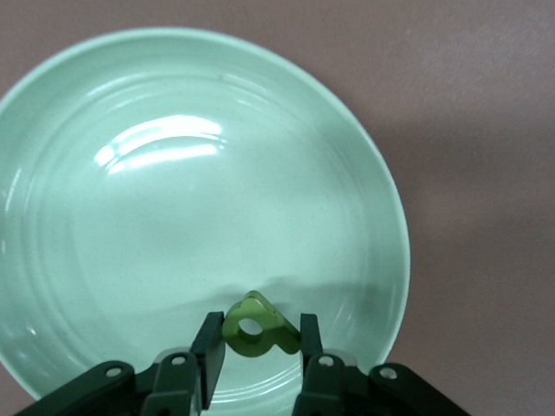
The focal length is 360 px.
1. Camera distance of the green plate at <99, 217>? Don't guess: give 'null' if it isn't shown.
About 18 cm
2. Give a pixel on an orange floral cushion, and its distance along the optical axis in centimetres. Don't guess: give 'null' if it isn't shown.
null
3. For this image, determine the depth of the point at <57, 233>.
About 18 cm
